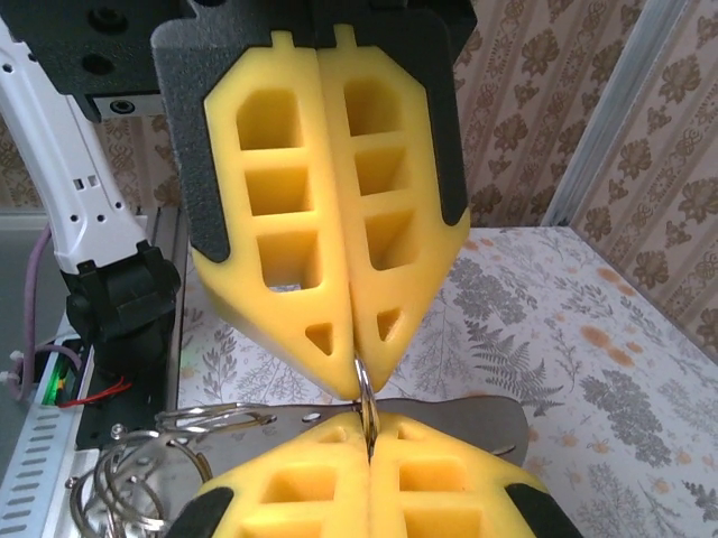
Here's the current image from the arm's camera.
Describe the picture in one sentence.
Two yellow grippers meet at a small shiny metal piece above a table with a plant-patterned covering, with metal rings and a flat metal plate nearby and patterned wallpaper behind.

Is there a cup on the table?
No, there's no cup.

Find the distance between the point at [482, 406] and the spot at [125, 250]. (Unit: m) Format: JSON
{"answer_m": 0.398}

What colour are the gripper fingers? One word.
Yellow

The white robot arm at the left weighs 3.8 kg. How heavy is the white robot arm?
3.8 kg

